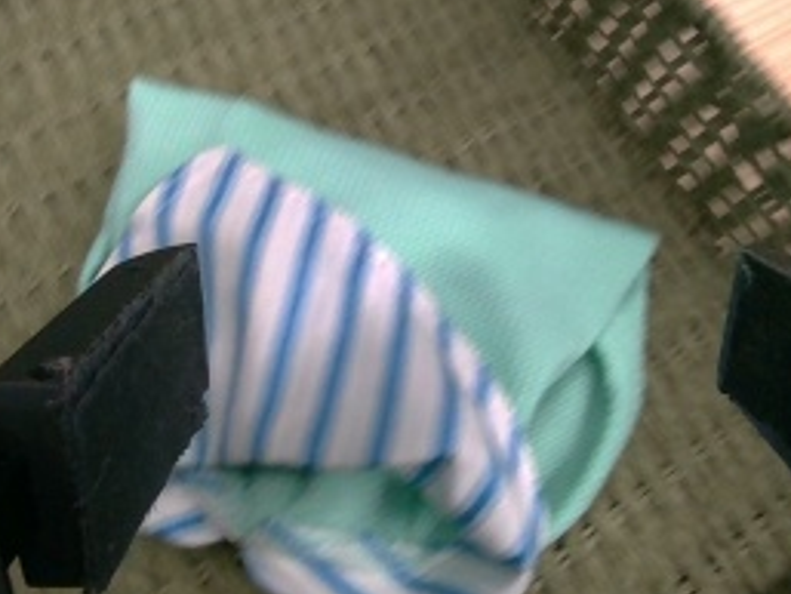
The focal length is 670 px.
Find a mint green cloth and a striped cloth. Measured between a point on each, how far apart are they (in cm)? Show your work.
Mint green cloth: at (530, 266), depth ≈ 19.1 cm
Striped cloth: at (364, 420), depth ≈ 16.0 cm
Difference across the image ≈ 5.8 cm
Depth difference = 19.1 - 16.0 = 3.1 cm
Straight-line distance = √(difference across the image² + depth difference²) = √(5.8² + 3.1²) = 6.6 cm
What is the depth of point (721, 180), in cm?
21.1
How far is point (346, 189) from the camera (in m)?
0.19
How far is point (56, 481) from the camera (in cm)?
6.5
